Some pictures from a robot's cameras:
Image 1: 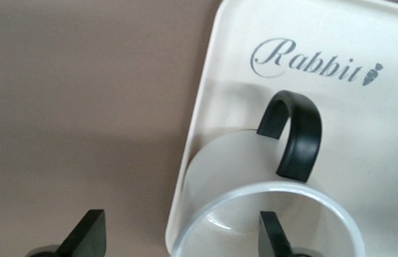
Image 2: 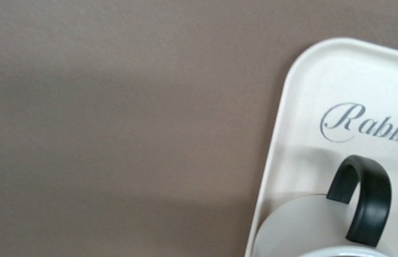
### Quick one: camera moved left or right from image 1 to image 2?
left

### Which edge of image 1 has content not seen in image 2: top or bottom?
bottom

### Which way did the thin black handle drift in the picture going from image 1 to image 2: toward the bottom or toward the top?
toward the bottom

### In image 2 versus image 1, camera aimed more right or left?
left

